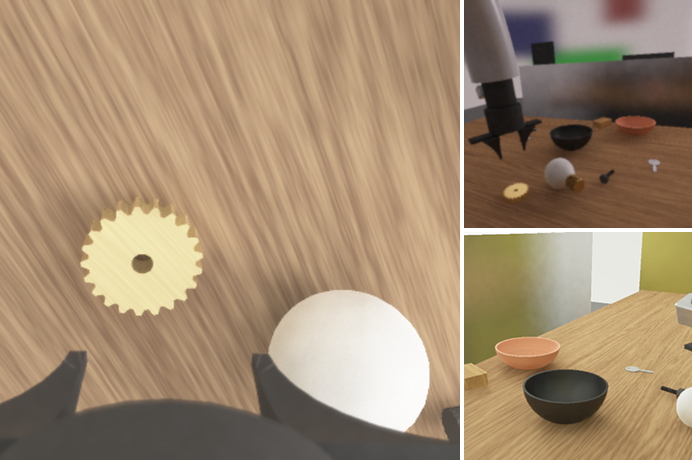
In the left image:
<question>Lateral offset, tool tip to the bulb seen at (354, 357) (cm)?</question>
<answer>Right 6 centimeters</answer>
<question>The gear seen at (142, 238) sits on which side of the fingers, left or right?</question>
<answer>Left</answer>
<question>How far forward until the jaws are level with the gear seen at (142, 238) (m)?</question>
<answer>0.07 meters</answer>
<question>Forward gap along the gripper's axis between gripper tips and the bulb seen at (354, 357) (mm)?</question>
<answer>34 millimeters</answer>
